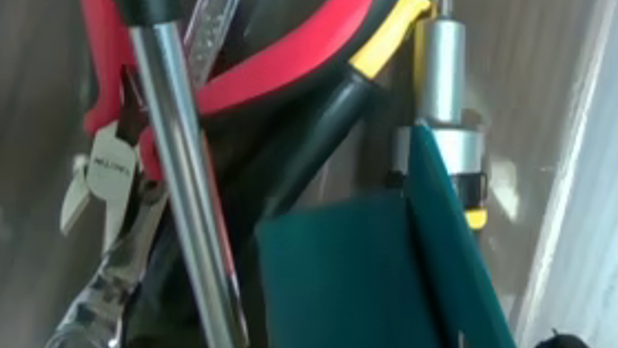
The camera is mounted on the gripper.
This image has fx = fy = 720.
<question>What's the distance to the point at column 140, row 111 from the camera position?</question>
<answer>Roughly 165 millimeters.</answer>
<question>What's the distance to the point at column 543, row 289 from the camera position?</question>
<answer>Roughly 185 millimeters.</answer>
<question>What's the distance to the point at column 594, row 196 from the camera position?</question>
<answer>Roughly 179 millimeters.</answer>
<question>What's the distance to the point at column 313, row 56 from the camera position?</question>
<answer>Roughly 151 millimeters.</answer>
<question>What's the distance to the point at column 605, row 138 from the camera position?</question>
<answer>Roughly 177 millimeters.</answer>
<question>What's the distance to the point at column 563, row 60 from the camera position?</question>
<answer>Roughly 175 millimeters.</answer>
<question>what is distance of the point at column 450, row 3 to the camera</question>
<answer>Roughly 172 millimeters.</answer>
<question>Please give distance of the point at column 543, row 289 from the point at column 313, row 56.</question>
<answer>Roughly 88 millimeters.</answer>
